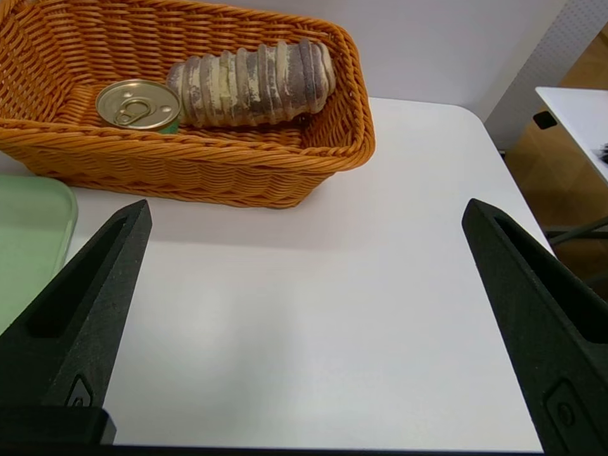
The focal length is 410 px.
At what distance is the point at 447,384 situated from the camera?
0.954 ft

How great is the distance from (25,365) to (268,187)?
25.7 centimetres

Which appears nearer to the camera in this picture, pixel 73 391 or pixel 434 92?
pixel 73 391

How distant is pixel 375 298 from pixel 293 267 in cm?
6.8

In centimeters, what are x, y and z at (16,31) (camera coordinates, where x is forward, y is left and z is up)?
(31.9, 23.6, 16.2)

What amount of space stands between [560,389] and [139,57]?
1.381 feet

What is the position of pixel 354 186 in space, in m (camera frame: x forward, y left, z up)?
(0.404, -0.048, 0.040)

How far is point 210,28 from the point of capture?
1.233 feet

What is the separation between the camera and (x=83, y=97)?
380 mm

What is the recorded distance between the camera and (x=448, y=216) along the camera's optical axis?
0.403m

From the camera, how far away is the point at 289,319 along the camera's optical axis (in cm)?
29.8

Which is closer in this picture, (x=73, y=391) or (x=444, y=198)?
(x=73, y=391)

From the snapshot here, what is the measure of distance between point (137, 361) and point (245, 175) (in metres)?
0.146

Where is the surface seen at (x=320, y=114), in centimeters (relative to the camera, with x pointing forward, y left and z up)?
(37.8, -1.4, 10.2)

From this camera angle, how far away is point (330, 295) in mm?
318

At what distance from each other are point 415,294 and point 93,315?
0.945ft

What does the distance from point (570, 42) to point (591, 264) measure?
71.9 centimetres

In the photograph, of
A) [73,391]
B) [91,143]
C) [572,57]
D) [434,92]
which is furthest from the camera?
[572,57]

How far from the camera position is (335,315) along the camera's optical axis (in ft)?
1.009

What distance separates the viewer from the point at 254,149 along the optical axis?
0.875ft

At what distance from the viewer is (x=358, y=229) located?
0.369 m

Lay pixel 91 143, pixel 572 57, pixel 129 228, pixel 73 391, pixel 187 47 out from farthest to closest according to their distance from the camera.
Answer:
pixel 572 57, pixel 187 47, pixel 91 143, pixel 129 228, pixel 73 391

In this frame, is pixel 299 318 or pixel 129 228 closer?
pixel 129 228
